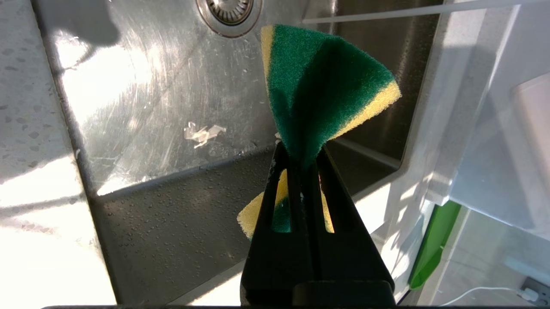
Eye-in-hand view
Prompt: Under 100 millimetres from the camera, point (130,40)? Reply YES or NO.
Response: NO.

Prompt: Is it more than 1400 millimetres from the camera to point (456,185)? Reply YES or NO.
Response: NO.

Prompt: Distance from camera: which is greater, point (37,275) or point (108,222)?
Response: Point (108,222).

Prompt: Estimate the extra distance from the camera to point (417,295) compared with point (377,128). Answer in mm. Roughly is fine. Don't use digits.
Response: Five hundred eighty-two millimetres.

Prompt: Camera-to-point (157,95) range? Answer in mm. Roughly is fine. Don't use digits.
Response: Three hundred eighty-six millimetres.

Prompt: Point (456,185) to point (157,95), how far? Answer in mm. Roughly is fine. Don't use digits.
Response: Six hundred fifty-eight millimetres.

